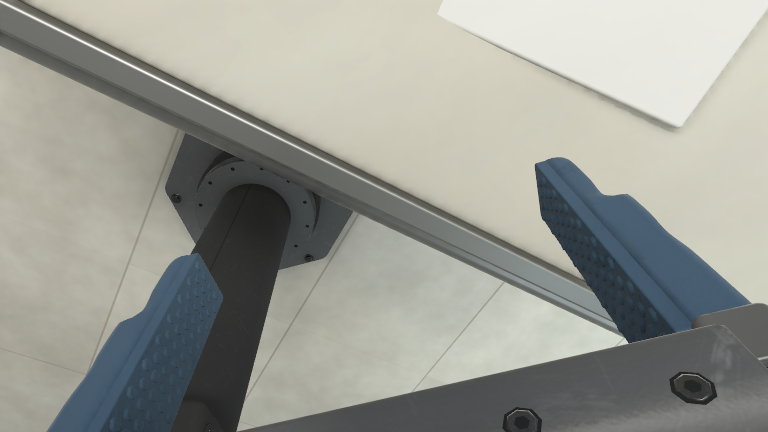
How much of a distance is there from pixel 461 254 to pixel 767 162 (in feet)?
0.793

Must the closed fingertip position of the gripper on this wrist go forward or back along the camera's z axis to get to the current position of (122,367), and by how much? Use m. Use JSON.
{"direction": "back", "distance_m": 0.042}

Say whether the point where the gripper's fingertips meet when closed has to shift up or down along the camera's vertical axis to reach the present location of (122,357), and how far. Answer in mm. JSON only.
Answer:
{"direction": "down", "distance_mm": 29}

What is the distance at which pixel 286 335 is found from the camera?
1.490 m

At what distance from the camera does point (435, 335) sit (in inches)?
59.76

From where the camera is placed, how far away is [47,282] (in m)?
1.352

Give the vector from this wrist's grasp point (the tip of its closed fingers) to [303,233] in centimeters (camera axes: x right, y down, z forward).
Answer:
(-19.2, 3.7, 99.2)

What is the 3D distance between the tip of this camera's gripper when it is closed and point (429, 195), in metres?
0.209

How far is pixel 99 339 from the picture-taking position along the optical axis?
146.4 cm

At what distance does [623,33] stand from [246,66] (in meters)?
0.245

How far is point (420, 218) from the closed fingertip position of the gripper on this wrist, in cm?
20.7

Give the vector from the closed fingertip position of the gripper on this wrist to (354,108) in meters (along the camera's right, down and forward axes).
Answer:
(-0.015, -0.080, 0.169)

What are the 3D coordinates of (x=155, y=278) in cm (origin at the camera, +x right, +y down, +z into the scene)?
(-66.3, 18.1, 136.1)

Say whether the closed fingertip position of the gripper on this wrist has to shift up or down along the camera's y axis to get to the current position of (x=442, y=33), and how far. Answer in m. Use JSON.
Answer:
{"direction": "up", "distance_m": 0.124}

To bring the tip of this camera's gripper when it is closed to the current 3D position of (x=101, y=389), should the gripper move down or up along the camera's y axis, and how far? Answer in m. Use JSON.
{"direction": "down", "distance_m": 0.033}

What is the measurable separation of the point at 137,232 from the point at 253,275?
64.8cm

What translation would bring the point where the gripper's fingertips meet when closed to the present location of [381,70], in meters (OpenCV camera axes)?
(0.003, -0.103, 0.157)

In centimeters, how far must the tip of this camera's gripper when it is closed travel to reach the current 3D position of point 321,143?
19.3

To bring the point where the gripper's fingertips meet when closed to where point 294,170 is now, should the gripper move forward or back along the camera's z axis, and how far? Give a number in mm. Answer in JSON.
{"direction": "forward", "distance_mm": 181}

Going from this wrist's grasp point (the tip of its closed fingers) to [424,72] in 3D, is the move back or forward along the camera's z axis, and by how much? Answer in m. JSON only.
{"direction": "forward", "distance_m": 0.159}
